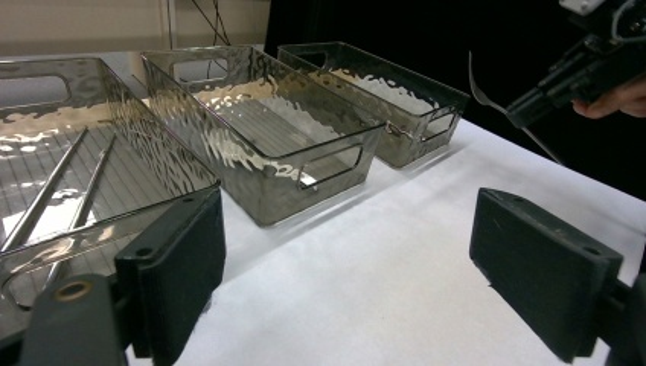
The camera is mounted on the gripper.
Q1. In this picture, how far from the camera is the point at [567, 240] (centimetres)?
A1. 7.0

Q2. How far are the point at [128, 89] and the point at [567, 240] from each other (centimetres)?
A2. 35.1

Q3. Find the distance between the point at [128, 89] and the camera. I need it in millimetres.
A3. 310

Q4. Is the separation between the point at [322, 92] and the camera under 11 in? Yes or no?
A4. No.

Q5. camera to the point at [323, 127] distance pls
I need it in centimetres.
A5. 41.9

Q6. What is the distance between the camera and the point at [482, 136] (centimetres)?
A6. 56.3

